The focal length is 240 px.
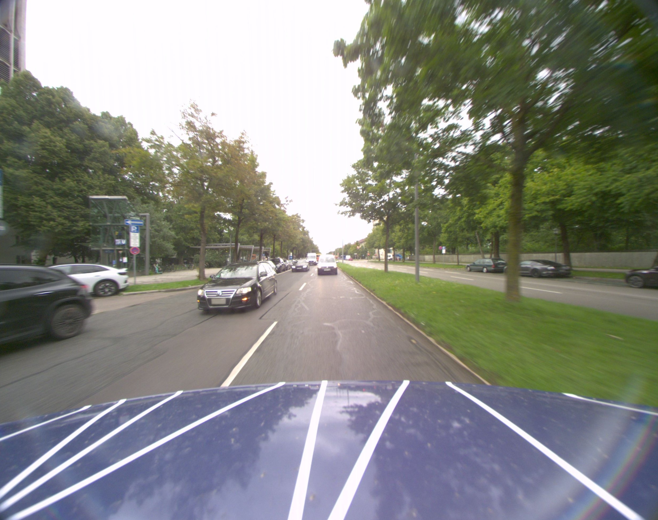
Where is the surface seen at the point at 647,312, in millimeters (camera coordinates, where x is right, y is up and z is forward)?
(9210, -1509, 7135)

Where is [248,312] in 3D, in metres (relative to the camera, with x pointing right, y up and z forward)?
(-2.53, -1.65, 7.54)

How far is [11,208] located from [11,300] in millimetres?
30844

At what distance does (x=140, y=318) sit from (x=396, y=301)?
7.94m

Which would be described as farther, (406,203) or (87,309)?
(406,203)

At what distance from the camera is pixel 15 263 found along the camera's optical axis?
2741cm

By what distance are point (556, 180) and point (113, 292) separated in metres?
28.5

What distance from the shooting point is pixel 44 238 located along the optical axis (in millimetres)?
22356

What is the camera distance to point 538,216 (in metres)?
20.2

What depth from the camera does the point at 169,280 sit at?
1843cm

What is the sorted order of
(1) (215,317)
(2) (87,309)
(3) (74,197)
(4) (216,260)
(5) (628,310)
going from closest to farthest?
(2) (87,309) → (1) (215,317) → (5) (628,310) → (3) (74,197) → (4) (216,260)

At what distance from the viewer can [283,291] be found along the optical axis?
12.1m

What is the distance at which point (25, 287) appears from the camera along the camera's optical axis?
14.8 feet

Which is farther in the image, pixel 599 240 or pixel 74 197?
pixel 599 240

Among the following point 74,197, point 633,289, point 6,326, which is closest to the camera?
point 6,326

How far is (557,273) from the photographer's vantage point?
685 inches

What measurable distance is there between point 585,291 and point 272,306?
47.9ft

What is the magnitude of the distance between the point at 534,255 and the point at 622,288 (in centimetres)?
2677

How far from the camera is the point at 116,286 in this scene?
11585mm

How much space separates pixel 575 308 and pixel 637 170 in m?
12.0

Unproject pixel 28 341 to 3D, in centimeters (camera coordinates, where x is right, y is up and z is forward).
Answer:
(-547, -149, 431)

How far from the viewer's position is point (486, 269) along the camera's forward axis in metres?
24.2

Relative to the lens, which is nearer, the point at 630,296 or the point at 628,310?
the point at 628,310
